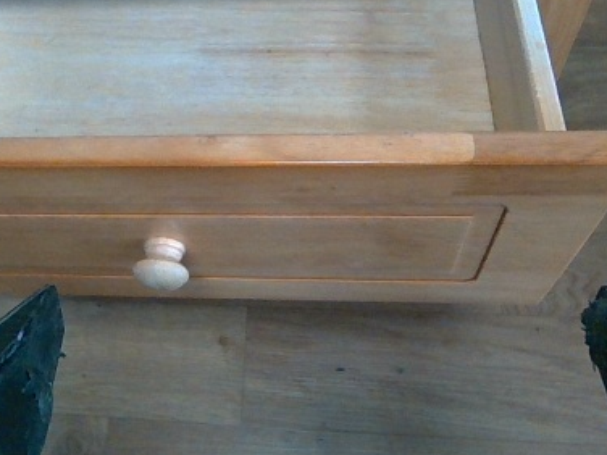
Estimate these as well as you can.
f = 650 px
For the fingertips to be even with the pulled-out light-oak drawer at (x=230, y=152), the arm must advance 5.1 inches.
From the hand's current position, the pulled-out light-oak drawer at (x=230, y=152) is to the left.
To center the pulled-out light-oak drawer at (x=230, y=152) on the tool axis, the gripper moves 0.8 inches left and 1.8 inches down.
